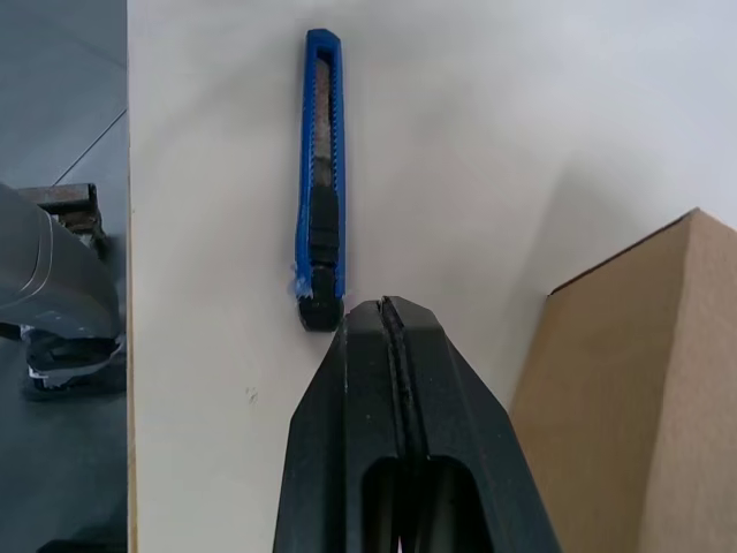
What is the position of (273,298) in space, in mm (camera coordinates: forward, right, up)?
(133, -25, -7)

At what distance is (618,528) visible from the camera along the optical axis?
81mm

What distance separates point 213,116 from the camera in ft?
0.50

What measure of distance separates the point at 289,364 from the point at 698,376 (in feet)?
0.31

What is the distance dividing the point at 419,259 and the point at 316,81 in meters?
0.07

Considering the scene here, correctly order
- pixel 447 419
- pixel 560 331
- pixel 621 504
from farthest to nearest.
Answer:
pixel 560 331 > pixel 621 504 > pixel 447 419

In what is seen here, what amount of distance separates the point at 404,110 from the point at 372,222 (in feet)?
0.17

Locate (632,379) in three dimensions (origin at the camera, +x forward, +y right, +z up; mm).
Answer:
(98, 60, -23)

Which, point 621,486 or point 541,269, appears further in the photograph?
point 541,269

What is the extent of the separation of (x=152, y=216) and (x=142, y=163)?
0.02 metres

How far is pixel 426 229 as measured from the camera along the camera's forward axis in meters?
0.15

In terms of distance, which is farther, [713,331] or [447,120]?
[447,120]

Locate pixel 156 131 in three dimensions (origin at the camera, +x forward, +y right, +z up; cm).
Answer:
(14.8, -6.7, 4.7)

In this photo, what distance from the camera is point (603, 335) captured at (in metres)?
0.12

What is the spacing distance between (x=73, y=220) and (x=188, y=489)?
800 millimetres

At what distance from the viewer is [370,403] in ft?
0.21

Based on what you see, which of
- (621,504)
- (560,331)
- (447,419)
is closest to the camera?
(447,419)

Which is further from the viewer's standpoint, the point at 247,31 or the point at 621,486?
the point at 247,31

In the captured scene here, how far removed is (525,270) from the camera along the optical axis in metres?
0.16

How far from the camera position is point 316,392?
2.76 inches

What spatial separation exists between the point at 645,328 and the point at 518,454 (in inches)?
2.45

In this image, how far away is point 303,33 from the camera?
176 mm

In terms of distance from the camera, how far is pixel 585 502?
3.62 inches
